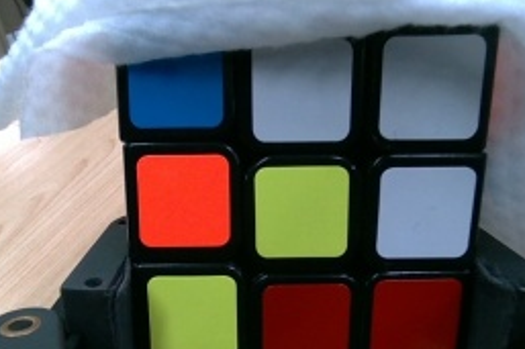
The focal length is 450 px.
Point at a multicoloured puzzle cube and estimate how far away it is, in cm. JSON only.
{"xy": [301, 198], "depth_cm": 7.7}
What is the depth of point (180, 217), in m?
0.079
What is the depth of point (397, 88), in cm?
7.3
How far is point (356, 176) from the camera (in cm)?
7.6
